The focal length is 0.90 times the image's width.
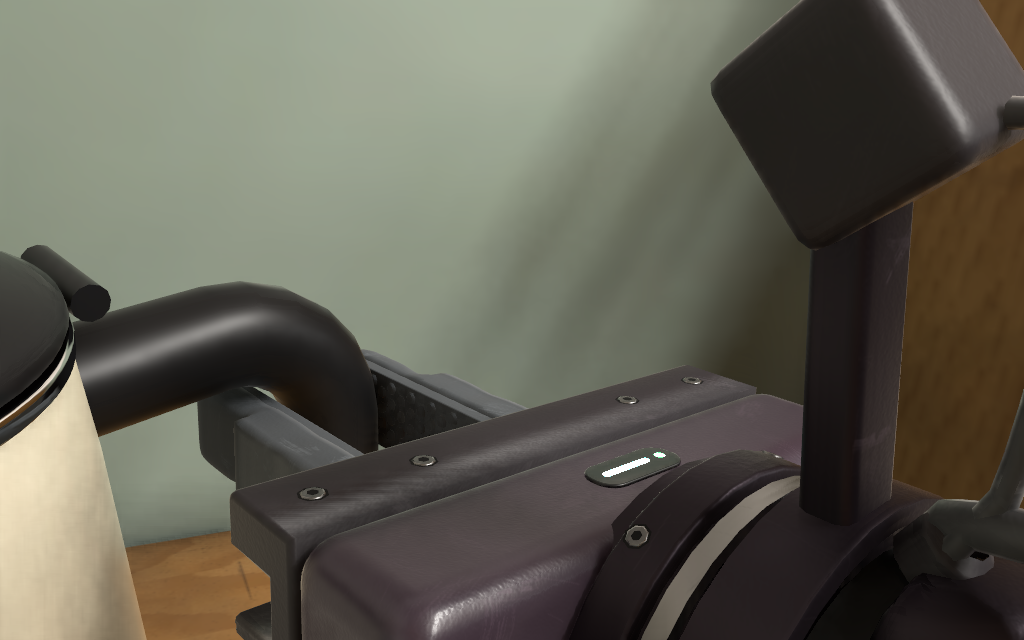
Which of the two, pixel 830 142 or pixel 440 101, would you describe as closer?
pixel 830 142

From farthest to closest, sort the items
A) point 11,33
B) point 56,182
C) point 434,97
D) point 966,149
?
point 434,97
point 56,182
point 11,33
point 966,149

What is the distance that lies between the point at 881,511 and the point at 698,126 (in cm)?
53.1

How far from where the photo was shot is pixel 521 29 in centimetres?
54.3

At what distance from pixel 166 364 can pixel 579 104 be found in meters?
0.429

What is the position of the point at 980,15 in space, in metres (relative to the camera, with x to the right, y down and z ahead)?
(0.051, -0.033, 0.102)

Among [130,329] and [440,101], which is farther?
[440,101]

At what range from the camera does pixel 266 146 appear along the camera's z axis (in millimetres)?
503

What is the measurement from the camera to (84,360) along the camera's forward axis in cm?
17.8

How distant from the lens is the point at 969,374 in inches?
25.18

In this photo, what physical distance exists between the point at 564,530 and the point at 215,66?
1.357ft

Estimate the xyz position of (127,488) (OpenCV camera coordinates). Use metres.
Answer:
(-0.222, 0.097, 0.536)

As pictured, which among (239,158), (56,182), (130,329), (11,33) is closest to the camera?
(130,329)

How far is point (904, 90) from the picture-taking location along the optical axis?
91mm

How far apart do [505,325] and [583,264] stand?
0.219 ft

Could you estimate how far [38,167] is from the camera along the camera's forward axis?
45.9cm

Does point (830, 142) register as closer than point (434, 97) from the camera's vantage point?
Yes

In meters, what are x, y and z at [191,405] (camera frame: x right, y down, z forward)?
(-0.185, 0.049, 0.536)

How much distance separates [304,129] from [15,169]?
5.65 inches

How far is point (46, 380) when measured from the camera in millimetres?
146

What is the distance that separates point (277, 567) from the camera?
132mm

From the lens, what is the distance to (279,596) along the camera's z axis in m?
0.133

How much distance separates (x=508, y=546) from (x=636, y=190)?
511 mm
